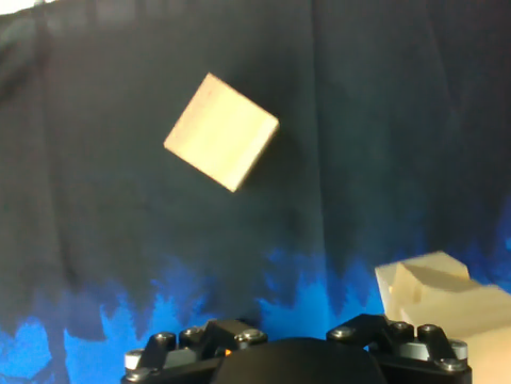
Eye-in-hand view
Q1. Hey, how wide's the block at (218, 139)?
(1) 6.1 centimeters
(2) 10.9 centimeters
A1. 1

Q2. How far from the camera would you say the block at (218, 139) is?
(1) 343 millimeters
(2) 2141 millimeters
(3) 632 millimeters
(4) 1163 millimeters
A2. 1

